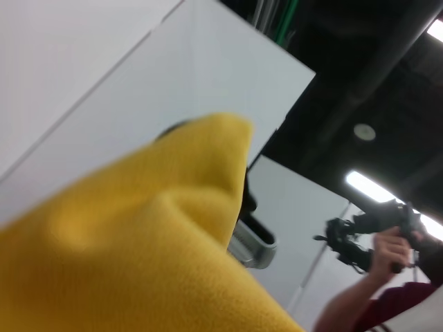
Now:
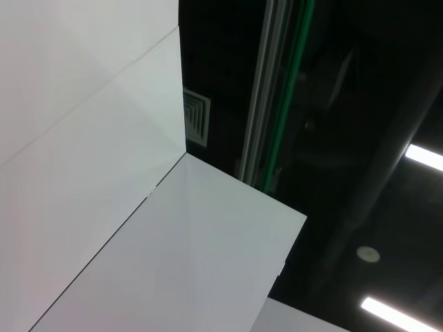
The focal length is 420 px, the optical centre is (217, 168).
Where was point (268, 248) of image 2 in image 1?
[270, 101]
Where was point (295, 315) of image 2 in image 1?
[285, 174]
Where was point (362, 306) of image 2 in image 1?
[347, 179]
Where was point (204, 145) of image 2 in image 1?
out of view
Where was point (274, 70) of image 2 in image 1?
out of view
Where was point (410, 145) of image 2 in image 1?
[435, 20]
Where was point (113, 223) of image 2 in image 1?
[114, 55]
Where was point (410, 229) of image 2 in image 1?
[412, 110]
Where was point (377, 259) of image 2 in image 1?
[373, 137]
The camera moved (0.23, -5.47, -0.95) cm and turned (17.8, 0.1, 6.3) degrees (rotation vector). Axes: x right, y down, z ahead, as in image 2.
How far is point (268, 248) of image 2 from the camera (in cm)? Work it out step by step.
In image 1: (270, 101)
Lens distortion: small
Corrected for the turn = (270, 101) rotated by (-17.8, -0.1, -6.3) degrees = (269, 227)
Parallax in y = 227 - 248 = -21 px
Pixels from centre = 227 - 168 = 59 px
Depth = (focal length * move down - pixels from centre * move ahead) / parallax = (420 * (-5.47) - 59 * (-0.95)) / (-21) = (-2297.4 - (-56.05)) / (-21) = -2241.35 / (-21) = 106.7 cm
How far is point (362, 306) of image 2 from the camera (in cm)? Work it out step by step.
In image 1: (347, 179)
Lens distortion: small
Corrected for the turn = (347, 179) rotated by (-17.8, -0.1, -6.3) degrees = (361, 299)
Parallax in y = 299 - 306 = -7 px, too small to triangulate
Depth ~ 382.6 cm
